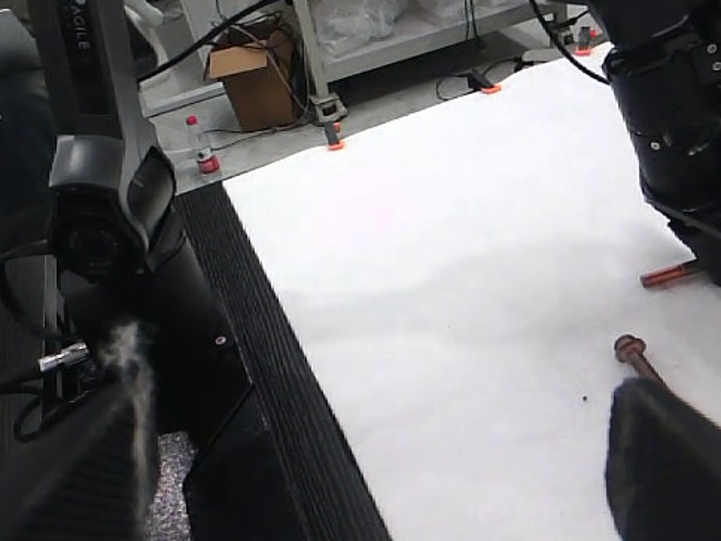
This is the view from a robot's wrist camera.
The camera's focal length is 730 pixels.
1. Which one is less deep in the scene, the loose bolt at (636, 353) or the point at (64, 389)?
Weighing the loose bolt at (636, 353) against the point at (64, 389) for camera distance, the nearer is the loose bolt at (636, 353).
2. Which one is less deep in the scene, the black strip at (285, 403) or the point at (270, 36)?
Weighing the black strip at (285, 403) against the point at (270, 36) for camera distance, the nearer is the black strip at (285, 403).
3. Which one is less deep in the scene, the point at (36, 8) or the point at (471, 237)?
Weighing the point at (36, 8) against the point at (471, 237) for camera distance, the nearer is the point at (36, 8).
4. Which one is less deep in the scene, the point at (620, 143) or the point at (40, 505)?
Weighing the point at (620, 143) against the point at (40, 505) for camera distance, the nearer is the point at (40, 505).
